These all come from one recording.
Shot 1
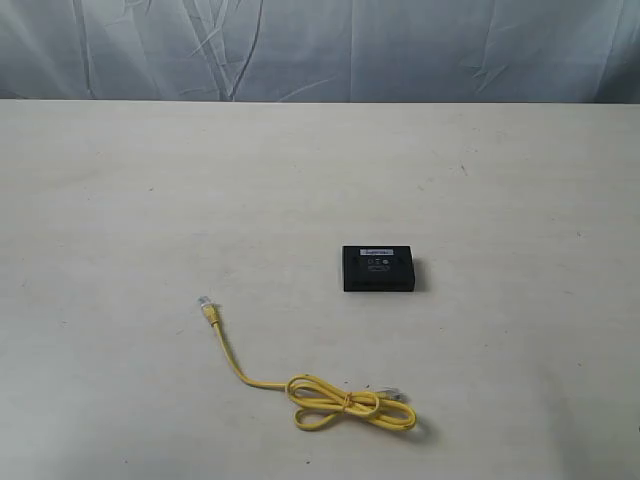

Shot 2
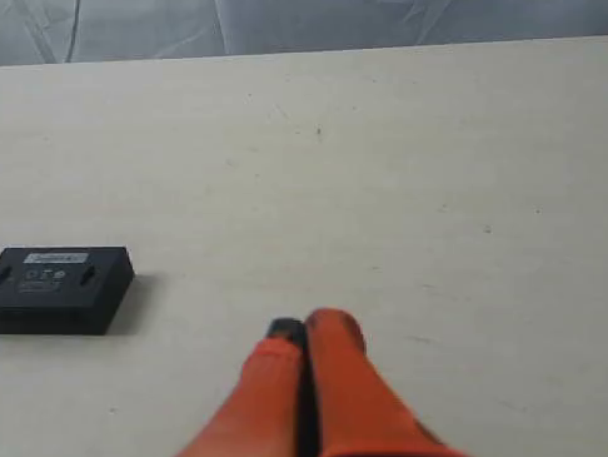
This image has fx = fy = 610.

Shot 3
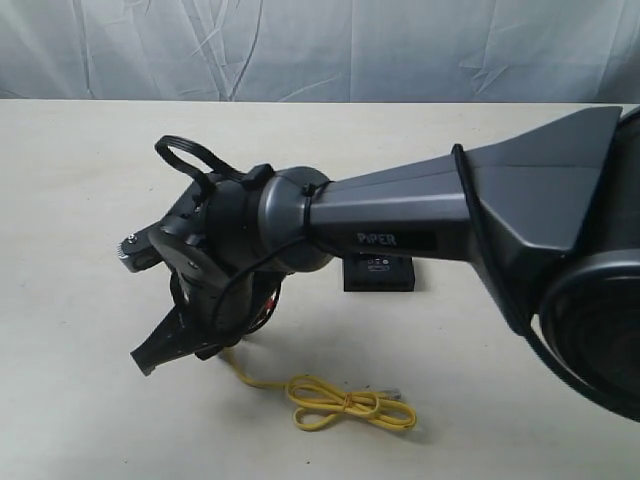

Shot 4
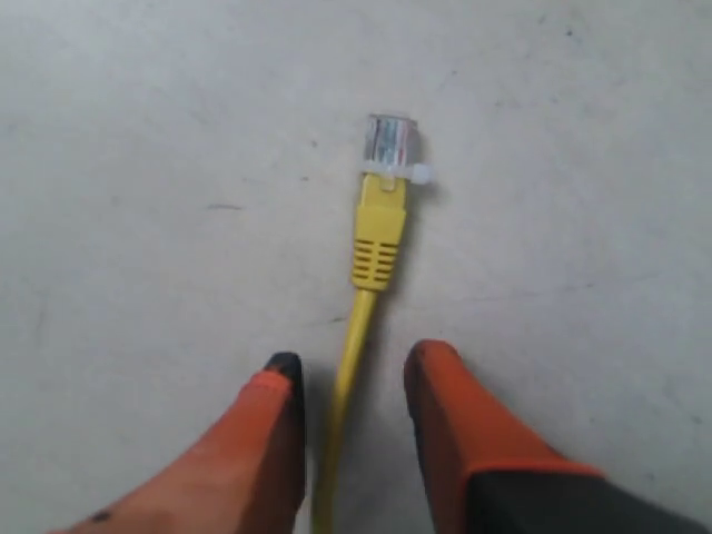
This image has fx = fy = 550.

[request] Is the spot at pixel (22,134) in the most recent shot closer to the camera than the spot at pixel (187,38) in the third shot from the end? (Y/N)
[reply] Y
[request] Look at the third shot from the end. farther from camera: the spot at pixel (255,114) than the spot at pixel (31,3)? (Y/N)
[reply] N
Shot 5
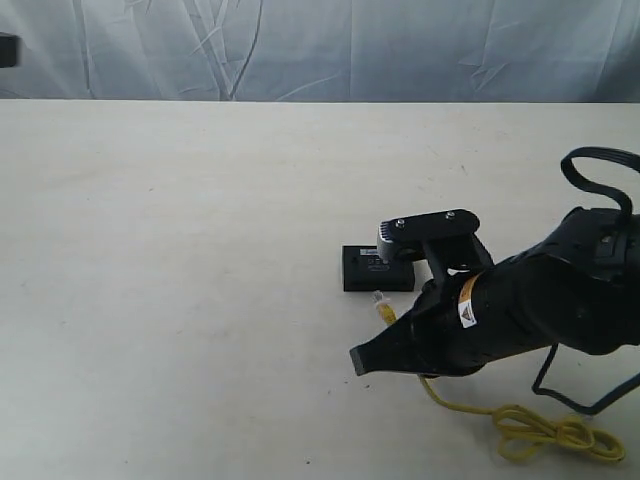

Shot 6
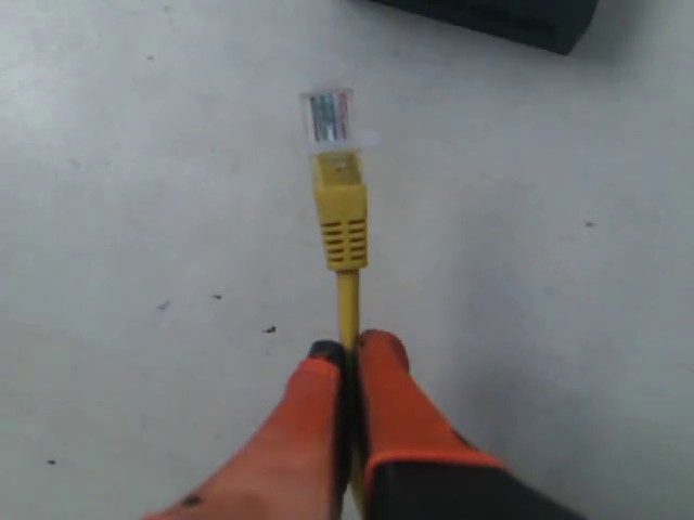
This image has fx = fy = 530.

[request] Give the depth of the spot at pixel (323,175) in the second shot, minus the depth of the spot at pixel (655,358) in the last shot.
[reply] 311 millimeters
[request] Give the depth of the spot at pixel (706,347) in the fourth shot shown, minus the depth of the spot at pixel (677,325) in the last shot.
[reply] -27 millimeters
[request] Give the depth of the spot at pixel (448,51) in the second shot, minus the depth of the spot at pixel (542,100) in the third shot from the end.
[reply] 510 millimeters
